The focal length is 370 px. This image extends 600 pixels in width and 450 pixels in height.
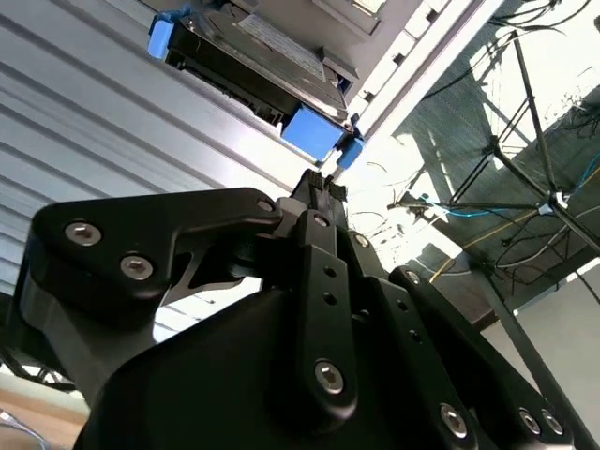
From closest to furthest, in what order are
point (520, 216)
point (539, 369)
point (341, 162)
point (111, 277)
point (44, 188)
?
point (111, 277) → point (341, 162) → point (44, 188) → point (539, 369) → point (520, 216)

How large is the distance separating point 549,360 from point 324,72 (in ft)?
3.98

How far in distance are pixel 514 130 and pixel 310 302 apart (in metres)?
1.36

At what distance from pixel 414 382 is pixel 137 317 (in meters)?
0.06

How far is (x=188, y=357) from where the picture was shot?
0.208 ft

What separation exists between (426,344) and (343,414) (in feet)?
0.11

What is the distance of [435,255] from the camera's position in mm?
1478

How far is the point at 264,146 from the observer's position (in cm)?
36.4

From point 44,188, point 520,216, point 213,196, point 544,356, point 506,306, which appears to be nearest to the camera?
point 213,196

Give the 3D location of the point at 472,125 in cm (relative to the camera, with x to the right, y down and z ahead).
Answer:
(56.5, -31.8, 119.2)

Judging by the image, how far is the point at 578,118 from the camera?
116.9 cm

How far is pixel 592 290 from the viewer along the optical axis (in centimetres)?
105.3

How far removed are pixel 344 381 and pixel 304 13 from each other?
298 millimetres

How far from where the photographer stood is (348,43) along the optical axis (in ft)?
0.99

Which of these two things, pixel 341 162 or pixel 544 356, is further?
pixel 544 356

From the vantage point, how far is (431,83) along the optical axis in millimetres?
330

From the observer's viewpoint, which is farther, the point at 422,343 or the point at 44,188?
the point at 44,188

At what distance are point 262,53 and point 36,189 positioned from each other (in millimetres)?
329

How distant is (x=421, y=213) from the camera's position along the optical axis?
1352mm

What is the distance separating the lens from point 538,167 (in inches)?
49.94

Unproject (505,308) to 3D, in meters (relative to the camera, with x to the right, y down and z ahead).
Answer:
(0.678, 0.280, 1.202)

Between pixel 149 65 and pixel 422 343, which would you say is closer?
pixel 422 343

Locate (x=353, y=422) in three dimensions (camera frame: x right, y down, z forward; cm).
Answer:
(1.0, 3.6, 6.6)
